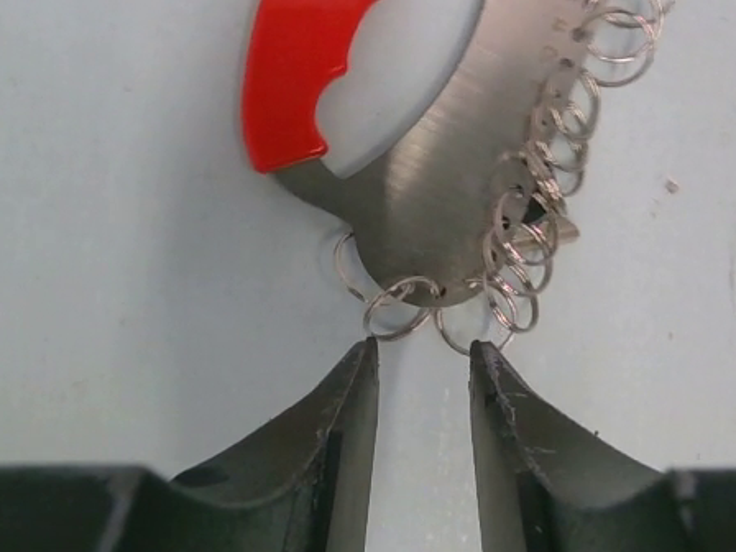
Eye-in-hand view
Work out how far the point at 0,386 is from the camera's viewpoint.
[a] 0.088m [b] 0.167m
b
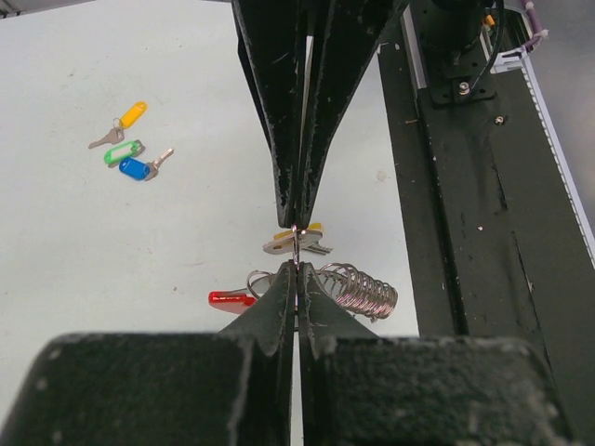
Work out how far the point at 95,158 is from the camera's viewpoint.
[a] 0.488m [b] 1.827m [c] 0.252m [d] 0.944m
a
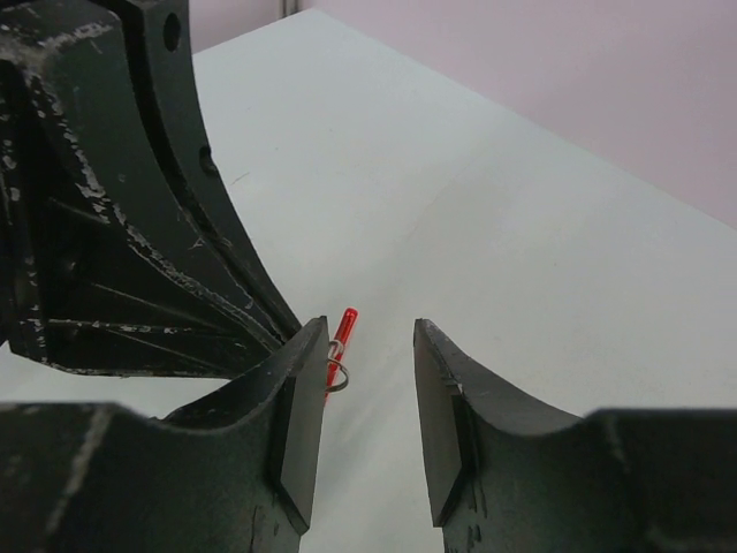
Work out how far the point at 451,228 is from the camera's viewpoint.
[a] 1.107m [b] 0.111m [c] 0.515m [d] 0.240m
c
